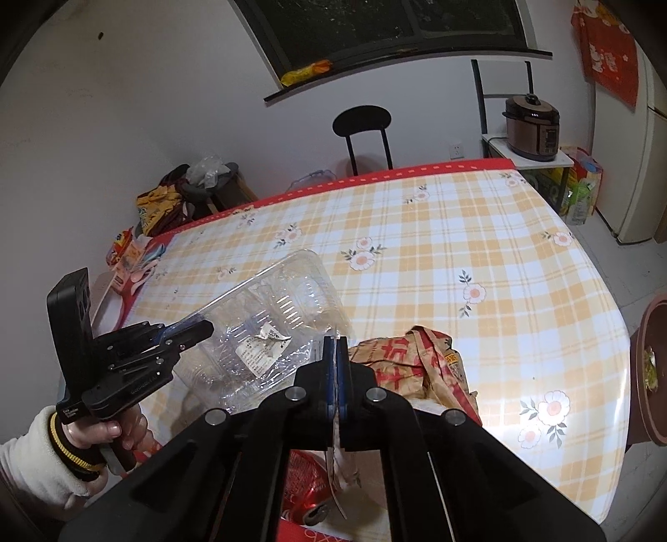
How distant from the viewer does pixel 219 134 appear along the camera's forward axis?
3.842 feet

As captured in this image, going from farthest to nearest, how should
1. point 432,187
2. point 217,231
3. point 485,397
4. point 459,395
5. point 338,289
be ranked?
point 217,231
point 432,187
point 338,289
point 485,397
point 459,395

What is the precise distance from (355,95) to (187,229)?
967 millimetres

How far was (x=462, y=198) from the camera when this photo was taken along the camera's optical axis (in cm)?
39.5

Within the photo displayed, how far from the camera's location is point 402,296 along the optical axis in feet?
1.084

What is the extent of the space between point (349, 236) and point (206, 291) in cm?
32.6

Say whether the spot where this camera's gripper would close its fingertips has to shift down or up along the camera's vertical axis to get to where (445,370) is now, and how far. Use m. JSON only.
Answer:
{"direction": "down", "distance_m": 0.041}

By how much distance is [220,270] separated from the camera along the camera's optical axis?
534mm

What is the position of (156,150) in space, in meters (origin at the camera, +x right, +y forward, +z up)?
(-1.096, 1.174, 0.792)

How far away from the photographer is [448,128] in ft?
3.548

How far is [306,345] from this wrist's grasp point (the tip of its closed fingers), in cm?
14.0

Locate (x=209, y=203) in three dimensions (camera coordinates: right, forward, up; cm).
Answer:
(-66.1, 123.8, 39.9)

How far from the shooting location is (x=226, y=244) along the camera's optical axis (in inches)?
23.59

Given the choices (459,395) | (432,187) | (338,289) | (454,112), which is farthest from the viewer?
(454,112)

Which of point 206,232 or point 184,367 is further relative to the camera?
point 206,232

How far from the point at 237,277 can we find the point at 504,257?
47.1 cm

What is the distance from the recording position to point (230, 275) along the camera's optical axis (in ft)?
1.663

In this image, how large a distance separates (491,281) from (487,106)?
124.0cm

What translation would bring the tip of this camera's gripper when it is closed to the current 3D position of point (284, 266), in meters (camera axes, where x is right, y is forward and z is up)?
(-0.046, 0.112, 0.047)

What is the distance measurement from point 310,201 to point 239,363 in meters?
0.416

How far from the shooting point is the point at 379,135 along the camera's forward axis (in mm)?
1172

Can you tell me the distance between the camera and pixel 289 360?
0.260 meters

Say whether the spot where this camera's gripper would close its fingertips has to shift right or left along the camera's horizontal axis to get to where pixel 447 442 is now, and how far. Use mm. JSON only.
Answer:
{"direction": "right", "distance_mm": 32}

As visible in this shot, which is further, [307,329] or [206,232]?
[206,232]

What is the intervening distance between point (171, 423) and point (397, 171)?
673mm

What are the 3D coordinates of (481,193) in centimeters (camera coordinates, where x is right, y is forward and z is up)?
(26.7, 38.5, 15.0)

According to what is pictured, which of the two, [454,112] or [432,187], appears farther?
[454,112]
